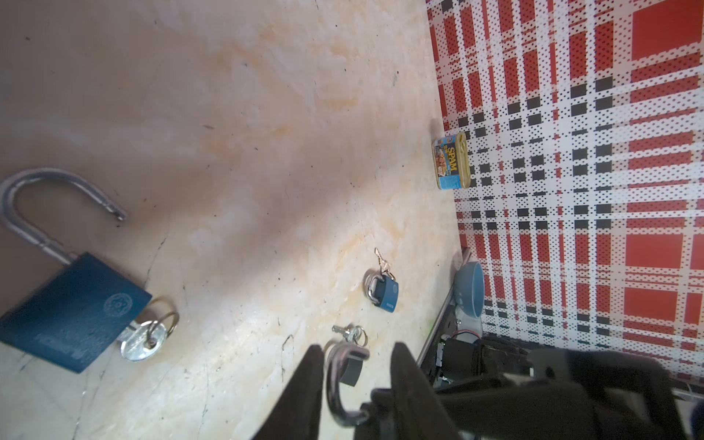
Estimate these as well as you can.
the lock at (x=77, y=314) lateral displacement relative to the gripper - Left by 120 millimeters.
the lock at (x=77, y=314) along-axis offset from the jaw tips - 19 millimeters.
